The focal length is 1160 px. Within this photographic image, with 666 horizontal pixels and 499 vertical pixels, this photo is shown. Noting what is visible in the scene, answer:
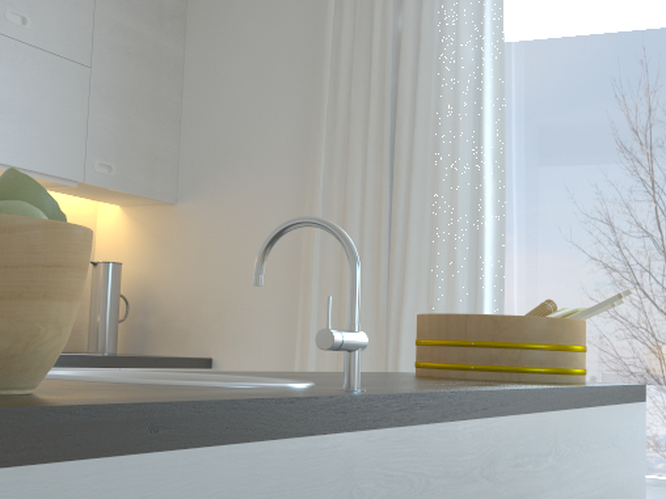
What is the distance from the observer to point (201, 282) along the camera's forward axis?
450 centimetres

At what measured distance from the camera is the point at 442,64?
4.06 meters

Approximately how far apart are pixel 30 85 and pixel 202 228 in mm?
999

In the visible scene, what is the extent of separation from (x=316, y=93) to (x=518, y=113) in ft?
2.43

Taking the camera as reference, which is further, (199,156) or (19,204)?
(199,156)

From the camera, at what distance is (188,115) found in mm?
4605

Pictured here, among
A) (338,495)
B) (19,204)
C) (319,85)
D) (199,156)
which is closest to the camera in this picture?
(19,204)

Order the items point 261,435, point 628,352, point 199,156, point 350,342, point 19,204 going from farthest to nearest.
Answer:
point 199,156
point 628,352
point 350,342
point 261,435
point 19,204

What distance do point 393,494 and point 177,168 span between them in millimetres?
3348

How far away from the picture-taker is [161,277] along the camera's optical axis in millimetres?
4586

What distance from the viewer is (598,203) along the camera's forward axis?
156 inches

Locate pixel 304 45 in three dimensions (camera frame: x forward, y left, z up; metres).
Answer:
(4.41, 0.11, 0.78)

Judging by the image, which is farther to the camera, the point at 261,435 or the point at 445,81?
the point at 445,81

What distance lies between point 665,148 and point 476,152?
2.02 ft

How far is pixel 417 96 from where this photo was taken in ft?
13.4

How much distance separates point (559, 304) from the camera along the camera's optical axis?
3994 mm

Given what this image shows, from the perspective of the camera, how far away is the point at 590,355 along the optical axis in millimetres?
3936

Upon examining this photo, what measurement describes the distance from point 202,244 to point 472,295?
1134 mm

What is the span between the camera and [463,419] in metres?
1.60

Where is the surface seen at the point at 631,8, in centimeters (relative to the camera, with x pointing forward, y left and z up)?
(398, -101, 82)

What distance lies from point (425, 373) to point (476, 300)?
139cm

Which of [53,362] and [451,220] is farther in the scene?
[451,220]

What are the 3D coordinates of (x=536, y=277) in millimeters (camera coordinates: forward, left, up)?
(4037, -697, -93)
